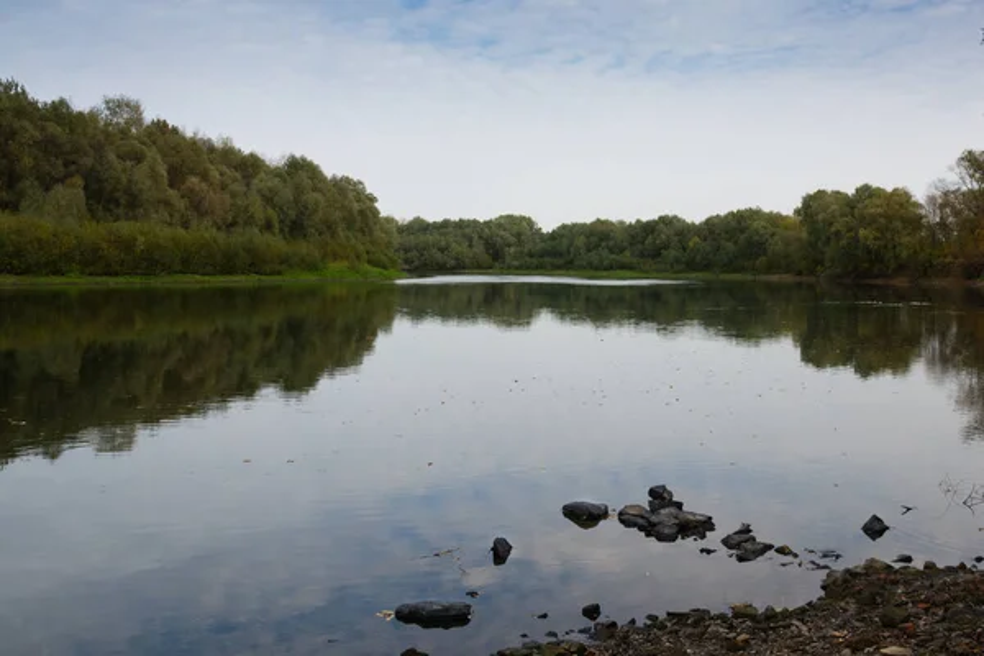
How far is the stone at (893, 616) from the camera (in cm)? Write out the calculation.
Opposite edges: (878, 616), (909, 616)
True span ≈ 37.8 cm
Span in the image = 909 - 878 = 31 px
Focal length ≈ 850 px
Distance from the camera = focal length * true span / span in the image = 850 * 37.8 / 31 = 1036.5 cm
